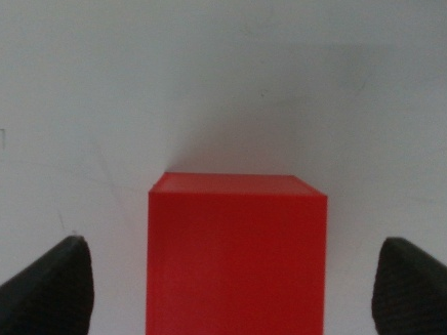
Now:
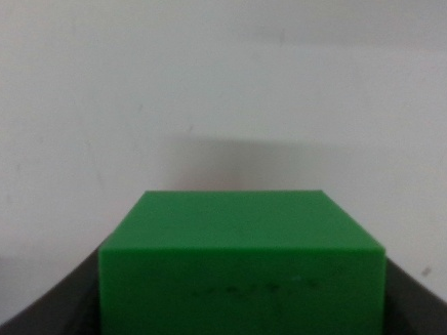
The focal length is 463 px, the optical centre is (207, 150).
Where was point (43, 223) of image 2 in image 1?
out of view
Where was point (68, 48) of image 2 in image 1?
out of view
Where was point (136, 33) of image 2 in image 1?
out of view
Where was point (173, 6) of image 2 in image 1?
out of view
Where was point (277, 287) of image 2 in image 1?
moved
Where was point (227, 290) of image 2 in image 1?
moved
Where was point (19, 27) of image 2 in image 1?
out of view
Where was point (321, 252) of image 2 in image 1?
on the gripper
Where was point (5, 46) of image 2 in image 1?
out of view
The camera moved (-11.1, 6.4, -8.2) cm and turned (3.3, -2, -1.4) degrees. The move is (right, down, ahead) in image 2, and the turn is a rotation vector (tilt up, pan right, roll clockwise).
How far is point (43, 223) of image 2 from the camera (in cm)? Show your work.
In image 1: out of view, so can't triangulate
Depth by eye ≈ 25.7 cm
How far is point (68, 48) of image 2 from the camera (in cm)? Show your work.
In image 1: out of view, so can't triangulate
Depth by eye ≈ 25.4 cm
